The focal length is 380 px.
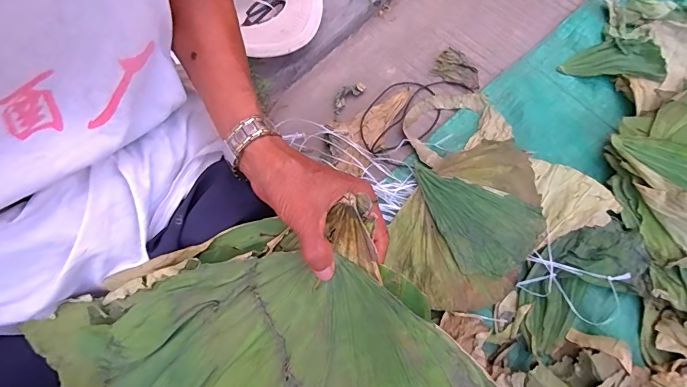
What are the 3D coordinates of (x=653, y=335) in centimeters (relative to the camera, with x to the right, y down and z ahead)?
(50.8, 23.2, 62.7)

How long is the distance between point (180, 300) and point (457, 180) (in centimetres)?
56.7

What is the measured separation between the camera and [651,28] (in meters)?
0.798

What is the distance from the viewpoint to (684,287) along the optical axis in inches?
23.85

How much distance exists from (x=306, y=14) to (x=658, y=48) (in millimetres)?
732

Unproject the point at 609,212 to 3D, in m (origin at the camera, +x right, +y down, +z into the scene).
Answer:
(0.468, 0.034, 0.671)

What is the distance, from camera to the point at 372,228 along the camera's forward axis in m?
0.269

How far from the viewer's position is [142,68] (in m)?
0.265

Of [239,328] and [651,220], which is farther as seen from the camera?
[651,220]

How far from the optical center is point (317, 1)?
0.804 m

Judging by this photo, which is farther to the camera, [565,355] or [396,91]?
[396,91]

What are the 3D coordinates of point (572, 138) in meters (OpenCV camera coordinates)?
(0.473, -0.114, 0.790)

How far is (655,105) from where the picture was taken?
74.5cm

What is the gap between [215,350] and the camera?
0.920ft

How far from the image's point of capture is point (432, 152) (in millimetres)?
769

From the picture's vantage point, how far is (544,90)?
2.699 feet

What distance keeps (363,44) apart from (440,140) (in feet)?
0.972

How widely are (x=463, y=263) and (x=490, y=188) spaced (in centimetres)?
15.0

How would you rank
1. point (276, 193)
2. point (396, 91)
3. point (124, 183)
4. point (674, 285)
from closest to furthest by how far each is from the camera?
point (276, 193) < point (124, 183) < point (674, 285) < point (396, 91)

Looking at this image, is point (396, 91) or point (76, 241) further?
point (396, 91)

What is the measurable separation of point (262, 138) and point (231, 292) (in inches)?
4.65

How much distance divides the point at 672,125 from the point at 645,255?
26.8cm

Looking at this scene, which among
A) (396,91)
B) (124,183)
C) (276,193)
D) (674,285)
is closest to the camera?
(276,193)
